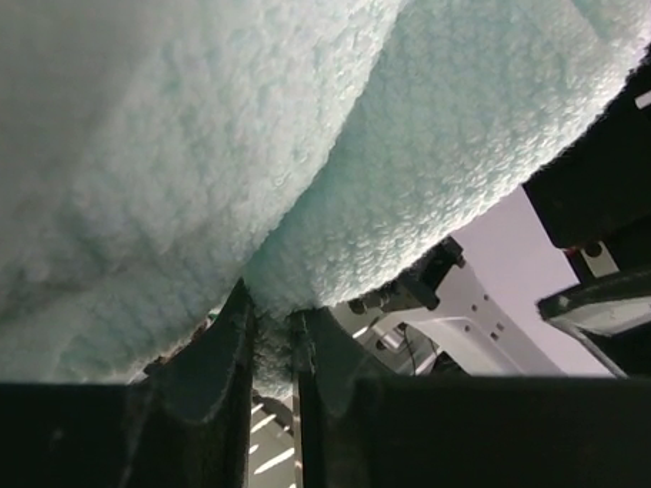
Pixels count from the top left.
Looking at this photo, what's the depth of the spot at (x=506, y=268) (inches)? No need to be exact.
30 inches or so.
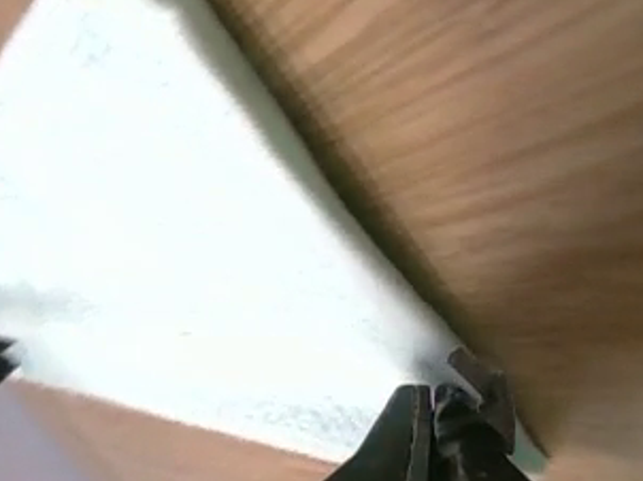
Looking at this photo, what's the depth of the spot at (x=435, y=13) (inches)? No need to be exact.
4 inches or so.
